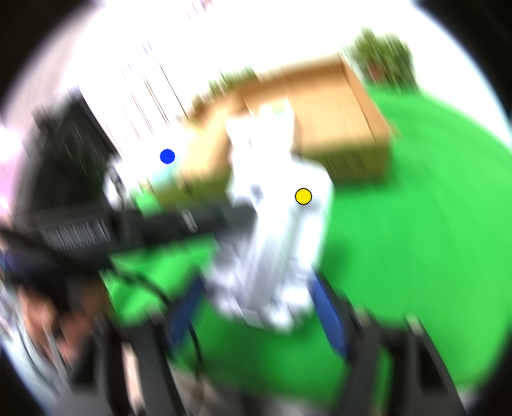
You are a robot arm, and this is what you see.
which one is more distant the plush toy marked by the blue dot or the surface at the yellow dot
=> plush toy marked by the blue dot
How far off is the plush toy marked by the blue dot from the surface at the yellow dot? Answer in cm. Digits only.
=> 31.5
